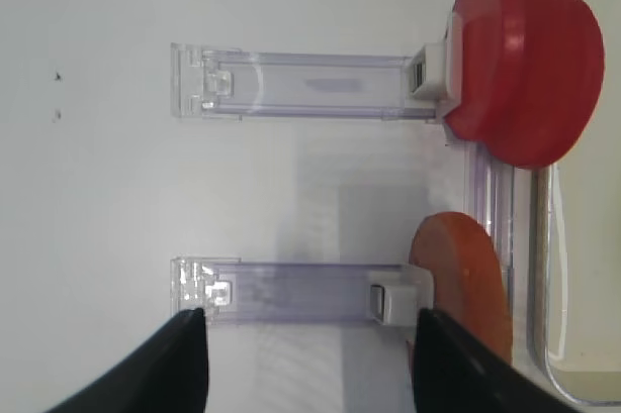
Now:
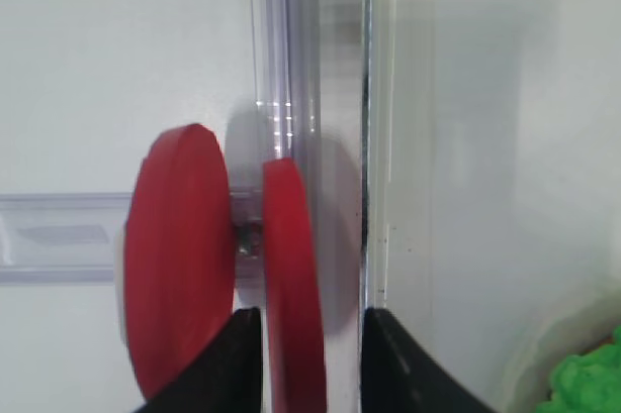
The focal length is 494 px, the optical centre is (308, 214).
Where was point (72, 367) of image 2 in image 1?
[326, 185]
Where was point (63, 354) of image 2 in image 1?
[321, 175]
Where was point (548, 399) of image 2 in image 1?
out of view
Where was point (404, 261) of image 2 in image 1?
hidden
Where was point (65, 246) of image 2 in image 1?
[334, 94]
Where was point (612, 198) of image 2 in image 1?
out of view
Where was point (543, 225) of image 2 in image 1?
out of view
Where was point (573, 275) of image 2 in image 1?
out of view
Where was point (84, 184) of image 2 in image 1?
[354, 51]
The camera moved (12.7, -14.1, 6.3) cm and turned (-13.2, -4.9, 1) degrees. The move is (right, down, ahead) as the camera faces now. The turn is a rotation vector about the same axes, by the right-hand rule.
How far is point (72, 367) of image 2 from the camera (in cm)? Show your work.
In image 1: (326, 185)
Lens distortion: small
Without the rotation = (326, 185) rotated by (13.2, 4.9, -1) degrees = (369, 66)
Disparity in y = 66 − 367 = -301 px
Pixels from centre = 66 − 214 = -148 px
Depth = (focal length × move down − pixels from centre × move ahead) / disparity = (494 × (-14.1) − (-148) × 6.3) / (-301) = (-6965.4 − (-932.4)) / (-301) = -6033 / (-301) = 20.0 cm
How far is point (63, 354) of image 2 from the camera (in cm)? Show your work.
In image 1: (321, 175)
Lens distortion: small
Without the rotation = (321, 175) rotated by (13.2, 4.9, -1) degrees = (364, 55)
Disparity in x = 364 − 63 = 301 px
Pixels from centre = 364 − 308 = 56 px
Depth = (focal length × move right − pixels from centre × move ahead) / disparity = (494 × 12.7 − 56 × 6.3) / 301 = (6273.8 − 352.8) / 301 = 5921 / 301 = 19.7 cm
